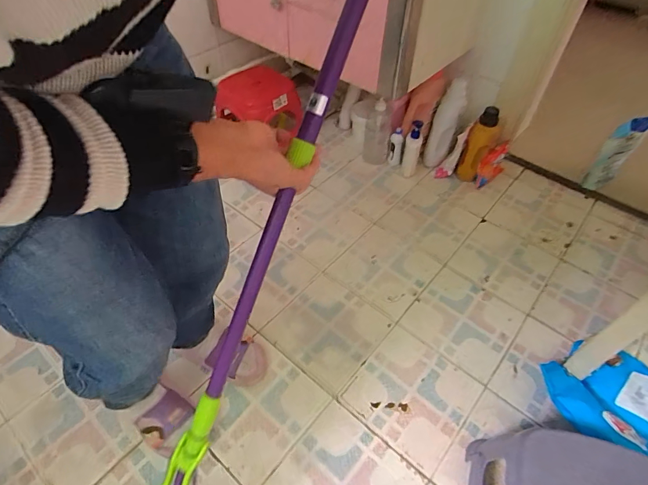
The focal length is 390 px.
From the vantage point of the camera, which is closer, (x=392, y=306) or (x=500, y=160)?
(x=392, y=306)

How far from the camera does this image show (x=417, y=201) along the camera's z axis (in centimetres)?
124.2

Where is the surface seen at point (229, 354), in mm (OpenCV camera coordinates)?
(-123, 146, 515)

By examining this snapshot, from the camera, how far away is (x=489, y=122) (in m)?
1.238

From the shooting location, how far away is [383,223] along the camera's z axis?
1.212m

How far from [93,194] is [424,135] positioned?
1.163 m

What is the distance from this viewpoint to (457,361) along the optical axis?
901mm

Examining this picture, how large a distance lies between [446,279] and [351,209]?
35.3 cm

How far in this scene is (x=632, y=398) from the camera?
0.786 meters

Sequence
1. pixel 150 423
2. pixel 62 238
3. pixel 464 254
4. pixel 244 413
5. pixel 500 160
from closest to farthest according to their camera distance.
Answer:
pixel 62 238
pixel 150 423
pixel 244 413
pixel 464 254
pixel 500 160

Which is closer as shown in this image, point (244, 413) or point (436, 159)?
point (244, 413)

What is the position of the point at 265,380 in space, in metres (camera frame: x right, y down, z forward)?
(-0.131, 0.311, 0.889)

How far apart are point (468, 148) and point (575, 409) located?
0.812 meters

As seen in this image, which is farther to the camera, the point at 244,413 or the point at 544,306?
the point at 544,306

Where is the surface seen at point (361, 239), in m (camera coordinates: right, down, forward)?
(0.107, -0.007, 1.124)

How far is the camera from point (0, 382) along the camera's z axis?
0.867 metres

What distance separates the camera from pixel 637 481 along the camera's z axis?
0.577 m

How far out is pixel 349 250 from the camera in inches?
43.74

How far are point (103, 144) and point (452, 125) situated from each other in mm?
1186

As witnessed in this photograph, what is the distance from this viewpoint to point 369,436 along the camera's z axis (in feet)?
2.667

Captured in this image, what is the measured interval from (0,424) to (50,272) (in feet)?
2.288

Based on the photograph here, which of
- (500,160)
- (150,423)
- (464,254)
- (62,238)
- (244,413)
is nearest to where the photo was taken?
(62,238)

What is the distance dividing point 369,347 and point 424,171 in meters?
0.651
